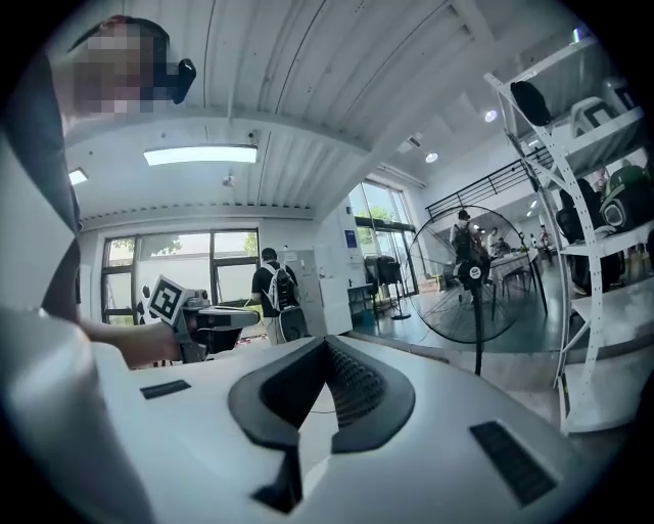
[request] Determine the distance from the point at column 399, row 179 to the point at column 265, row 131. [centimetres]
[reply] 617.8
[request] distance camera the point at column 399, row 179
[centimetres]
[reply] 582.1
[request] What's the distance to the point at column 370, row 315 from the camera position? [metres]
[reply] 2.876
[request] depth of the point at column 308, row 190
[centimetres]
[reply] 274.1
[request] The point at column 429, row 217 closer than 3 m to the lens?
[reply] Nope
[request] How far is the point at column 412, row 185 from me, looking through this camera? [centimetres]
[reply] 634.8
